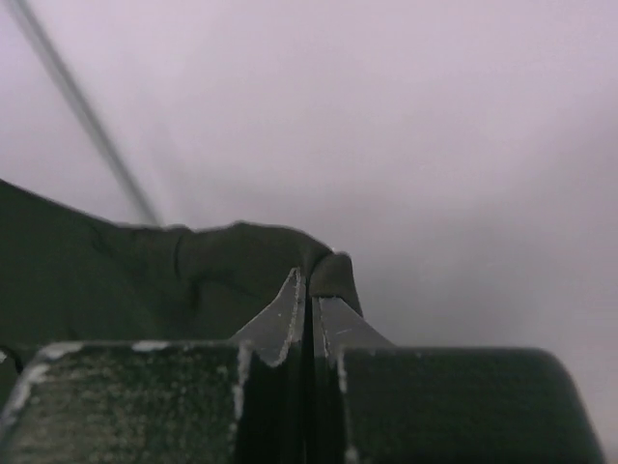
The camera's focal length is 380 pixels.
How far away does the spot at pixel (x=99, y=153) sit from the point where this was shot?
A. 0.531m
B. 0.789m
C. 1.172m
B. 0.789m
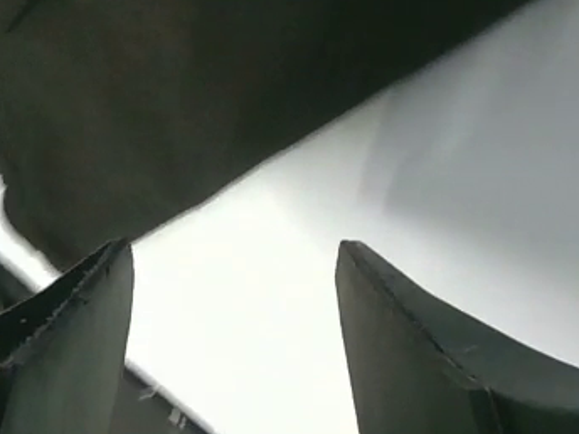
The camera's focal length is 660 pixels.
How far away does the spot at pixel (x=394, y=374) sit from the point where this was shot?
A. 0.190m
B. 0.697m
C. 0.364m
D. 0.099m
D. 0.099m
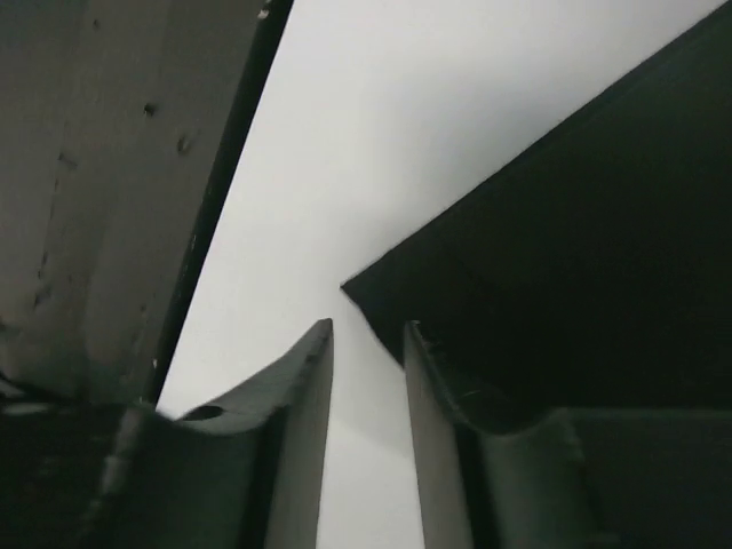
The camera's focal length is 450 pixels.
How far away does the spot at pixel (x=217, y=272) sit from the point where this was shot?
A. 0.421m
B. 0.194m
B. 0.194m
